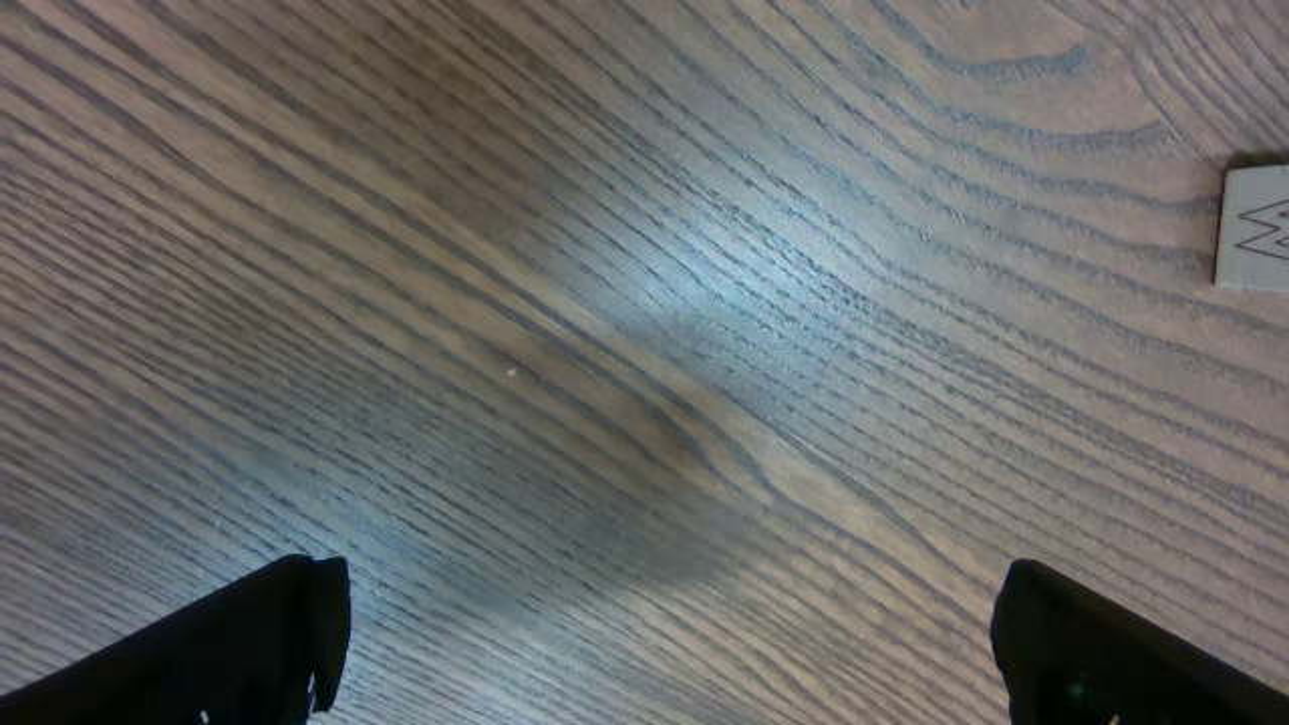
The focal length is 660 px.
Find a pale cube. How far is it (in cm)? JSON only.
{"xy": [1253, 226], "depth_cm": 16.4}
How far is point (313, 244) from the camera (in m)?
0.144
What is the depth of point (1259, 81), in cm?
16.8
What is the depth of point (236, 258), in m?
0.143
